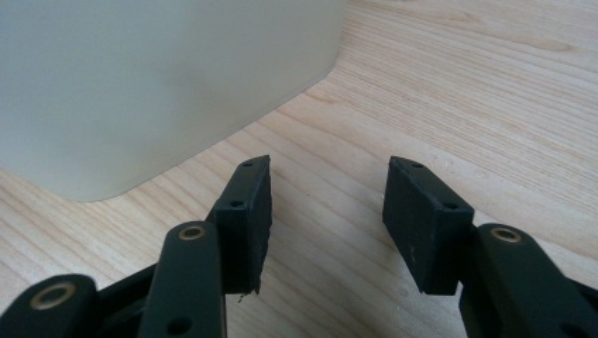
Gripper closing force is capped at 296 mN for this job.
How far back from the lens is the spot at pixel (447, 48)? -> 156 mm
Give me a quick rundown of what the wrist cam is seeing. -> Two black gripper fingers reach in from the bottom over a light wood-grain surface. A pale, smooth, whitish object with rounded corners sits at the upper left, partly out of frame. Nothing else is on the visible part of the surface.
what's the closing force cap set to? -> The closing force cap is 296 mN.
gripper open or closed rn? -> It's open, with a clear gap between the fingers.
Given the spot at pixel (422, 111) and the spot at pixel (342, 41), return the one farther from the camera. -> the spot at pixel (342, 41)
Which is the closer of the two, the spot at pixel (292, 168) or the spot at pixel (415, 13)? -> the spot at pixel (292, 168)
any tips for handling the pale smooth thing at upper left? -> Grip gently, it may flex or slip.
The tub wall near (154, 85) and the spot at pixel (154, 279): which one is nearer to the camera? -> the spot at pixel (154, 279)
